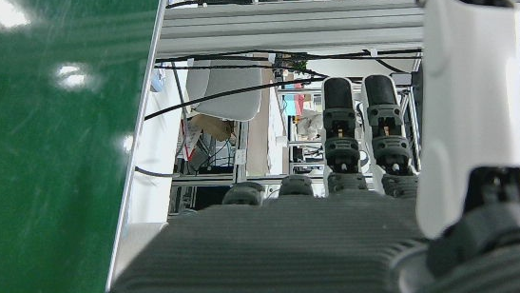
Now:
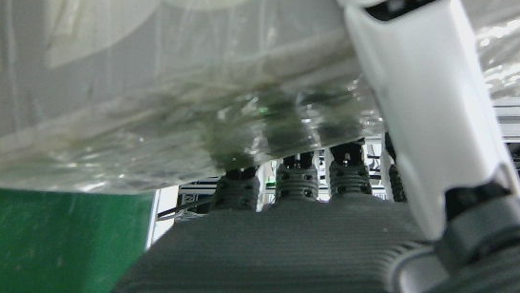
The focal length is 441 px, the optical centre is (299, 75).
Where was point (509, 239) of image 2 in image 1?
on the gripper
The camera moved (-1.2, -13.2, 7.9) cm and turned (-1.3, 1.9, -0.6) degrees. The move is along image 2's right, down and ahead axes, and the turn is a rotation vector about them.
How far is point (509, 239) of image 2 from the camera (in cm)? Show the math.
Same point in image 1: it moves with the camera, so can't triangulate
Depth ≈ 10.3 cm
